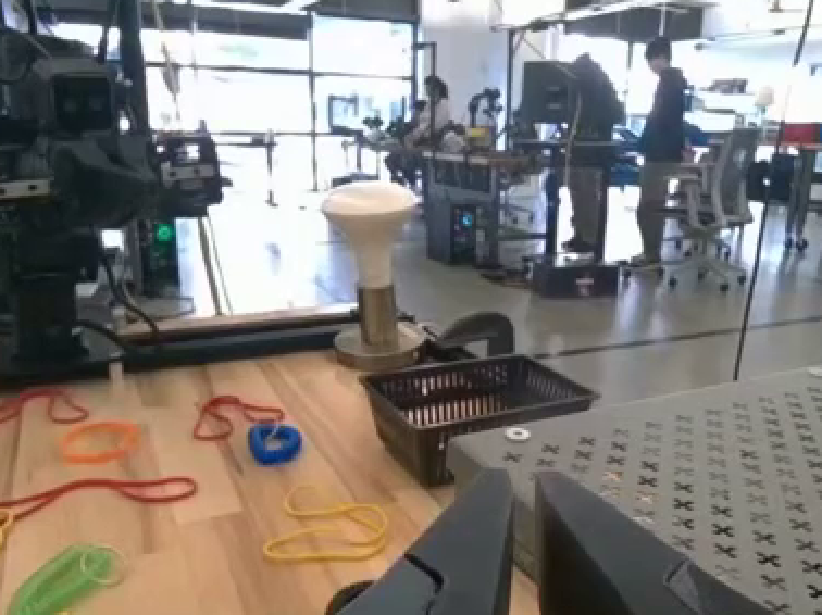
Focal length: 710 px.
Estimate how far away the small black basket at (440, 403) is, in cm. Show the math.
Real span: about 16.3 cm
Edge pixels: (380, 433), (593, 401)
Span in pixels = sqrt((593 - 380)^2 + (433 - 401)^2) = 215 px
Depth = focal length * real span / span in pixels = 710 * 16.3 / 215 = 53.8 cm
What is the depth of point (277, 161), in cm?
442.8
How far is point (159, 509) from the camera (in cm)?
45.7
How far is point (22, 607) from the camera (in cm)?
35.8
